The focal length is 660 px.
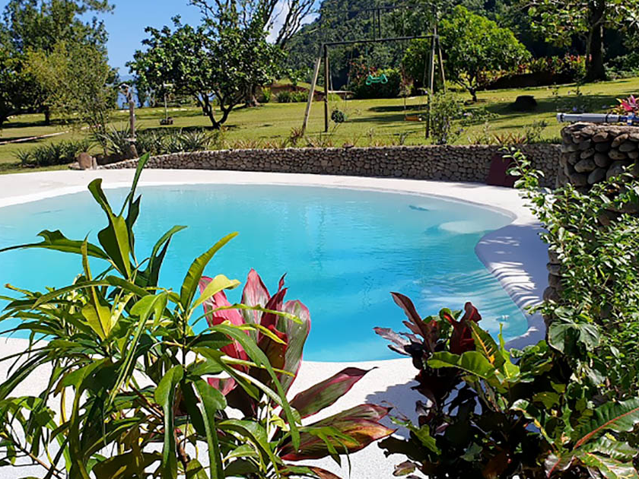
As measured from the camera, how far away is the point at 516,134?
1447 centimetres

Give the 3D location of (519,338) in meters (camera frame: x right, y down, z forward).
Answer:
(1.40, 0.70, 4.76)

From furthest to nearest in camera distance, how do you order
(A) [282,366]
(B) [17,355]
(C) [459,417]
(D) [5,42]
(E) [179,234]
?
(D) [5,42] > (E) [179,234] > (C) [459,417] > (A) [282,366] > (B) [17,355]

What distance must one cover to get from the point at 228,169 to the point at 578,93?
34.2ft

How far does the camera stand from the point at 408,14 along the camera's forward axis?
3538cm

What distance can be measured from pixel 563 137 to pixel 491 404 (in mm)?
3692

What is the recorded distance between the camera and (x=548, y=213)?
8.35 ft

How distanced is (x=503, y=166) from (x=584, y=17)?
7.07 metres

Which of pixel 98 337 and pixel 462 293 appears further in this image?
pixel 462 293

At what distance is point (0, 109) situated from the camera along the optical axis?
68.4 feet

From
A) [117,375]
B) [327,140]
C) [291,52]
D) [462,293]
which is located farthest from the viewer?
[291,52]

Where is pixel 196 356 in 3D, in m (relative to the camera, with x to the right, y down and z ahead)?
(-0.22, 0.21, 1.18)

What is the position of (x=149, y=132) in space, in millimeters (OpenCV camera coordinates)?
(-4499, -2830, 17052)

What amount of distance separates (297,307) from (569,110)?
16852 millimetres

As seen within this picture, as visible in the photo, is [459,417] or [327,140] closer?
[459,417]

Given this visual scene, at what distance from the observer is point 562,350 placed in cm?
156

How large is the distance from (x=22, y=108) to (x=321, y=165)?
1342cm

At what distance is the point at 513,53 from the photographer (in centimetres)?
2208

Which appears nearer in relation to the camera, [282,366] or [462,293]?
[282,366]

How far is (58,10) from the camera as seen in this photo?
3156cm

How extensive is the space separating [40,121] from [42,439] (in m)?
29.1

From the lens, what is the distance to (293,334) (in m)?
1.61

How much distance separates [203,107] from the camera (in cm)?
2074
